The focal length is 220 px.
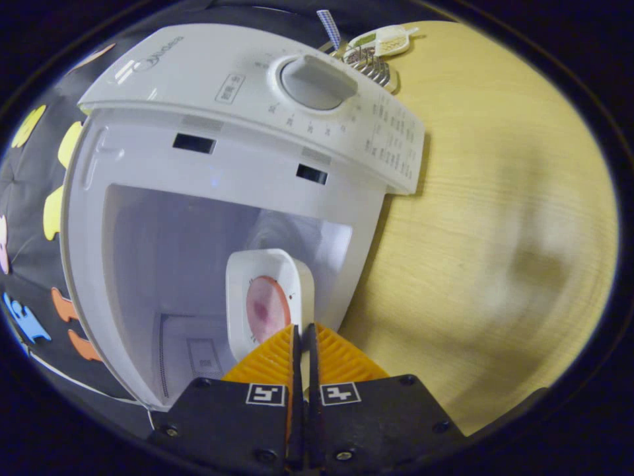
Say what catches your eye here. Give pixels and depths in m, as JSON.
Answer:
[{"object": "small white dish", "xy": [268, 297], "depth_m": 0.187}]

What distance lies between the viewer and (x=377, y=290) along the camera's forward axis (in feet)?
0.635

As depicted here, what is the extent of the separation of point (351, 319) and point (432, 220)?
14.3cm

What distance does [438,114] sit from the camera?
14.5 cm

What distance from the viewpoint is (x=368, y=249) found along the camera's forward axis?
0.189m

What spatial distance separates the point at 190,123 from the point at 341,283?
0.176m

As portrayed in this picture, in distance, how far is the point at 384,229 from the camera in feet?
0.652

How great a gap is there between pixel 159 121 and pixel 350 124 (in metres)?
0.101

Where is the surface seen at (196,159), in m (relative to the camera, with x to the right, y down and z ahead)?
(-0.062, -0.047, 0.090)

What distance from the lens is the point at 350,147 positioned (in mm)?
107

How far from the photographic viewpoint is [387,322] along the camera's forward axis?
17.6 cm

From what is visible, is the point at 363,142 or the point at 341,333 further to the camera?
the point at 341,333

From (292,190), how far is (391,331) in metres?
0.162

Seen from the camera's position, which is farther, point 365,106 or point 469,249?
point 469,249

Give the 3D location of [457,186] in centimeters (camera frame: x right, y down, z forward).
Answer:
(11.4, -4.7, 13.7)

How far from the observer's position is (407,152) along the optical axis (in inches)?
5.19

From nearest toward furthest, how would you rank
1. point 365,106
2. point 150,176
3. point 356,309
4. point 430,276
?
point 150,176 < point 365,106 < point 430,276 < point 356,309

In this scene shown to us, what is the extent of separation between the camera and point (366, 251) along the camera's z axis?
188mm
